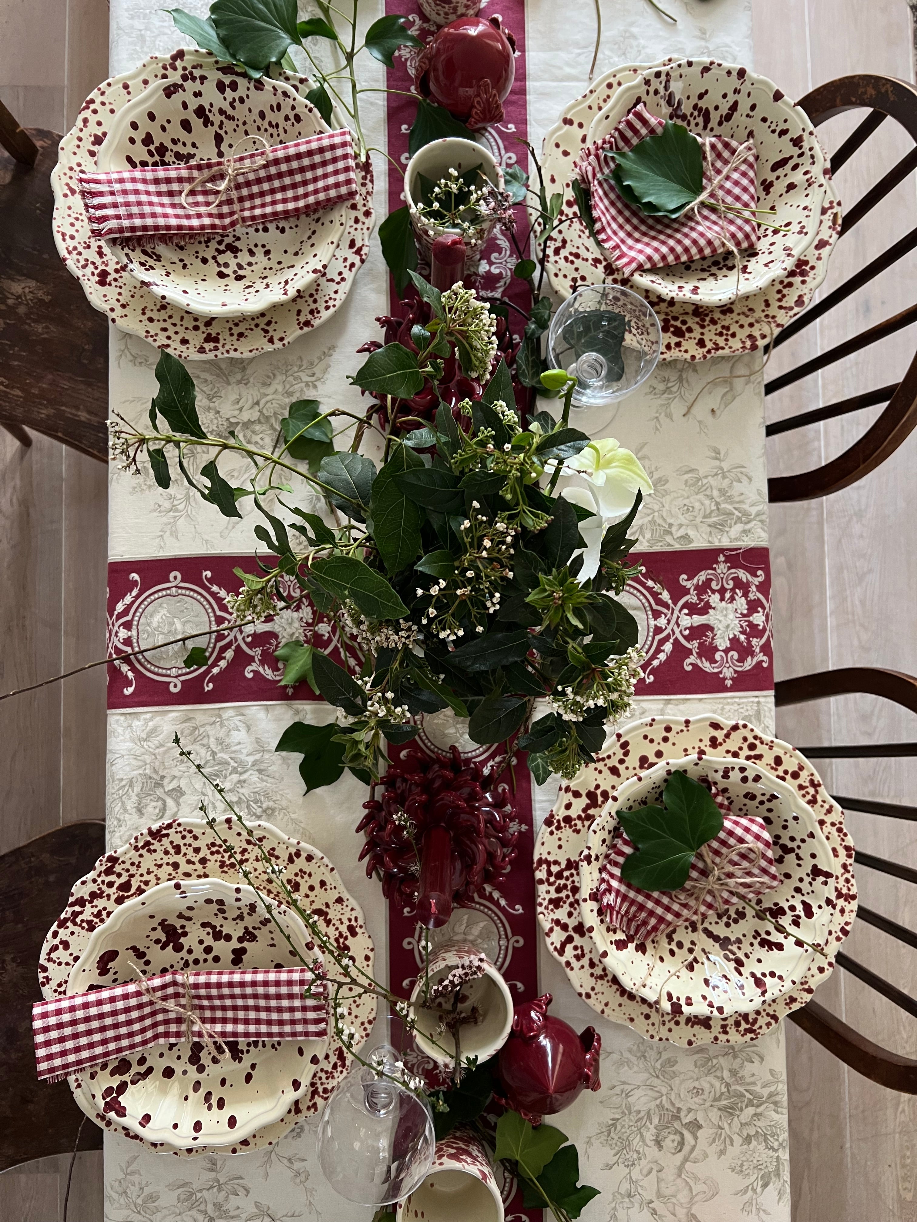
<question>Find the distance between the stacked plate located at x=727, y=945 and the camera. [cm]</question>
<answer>Estimated at 99.9 cm.</answer>
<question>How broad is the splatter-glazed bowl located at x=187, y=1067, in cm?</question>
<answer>21.9 cm, roughly.</answer>
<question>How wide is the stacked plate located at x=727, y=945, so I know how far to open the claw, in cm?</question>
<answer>Somewhere near 27.6 cm.</answer>
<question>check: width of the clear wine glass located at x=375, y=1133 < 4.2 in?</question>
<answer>Yes.</answer>
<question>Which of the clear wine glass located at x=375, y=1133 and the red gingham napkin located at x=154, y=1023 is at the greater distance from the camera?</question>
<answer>The red gingham napkin, by depth.</answer>
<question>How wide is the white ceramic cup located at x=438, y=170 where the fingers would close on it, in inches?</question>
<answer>I'd estimate 3.2 in.</answer>
